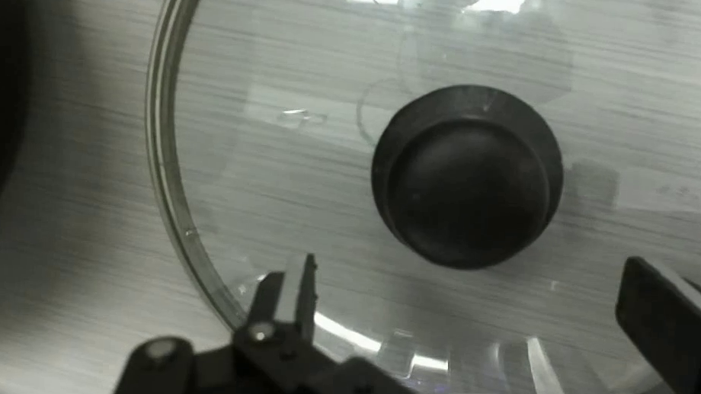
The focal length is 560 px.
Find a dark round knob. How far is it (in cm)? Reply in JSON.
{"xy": [468, 155], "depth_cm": 15.3}
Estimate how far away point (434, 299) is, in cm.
22.9
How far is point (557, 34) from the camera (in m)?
0.19
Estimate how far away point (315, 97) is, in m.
0.21
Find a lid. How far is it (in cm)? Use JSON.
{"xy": [482, 113], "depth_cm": 15.7}
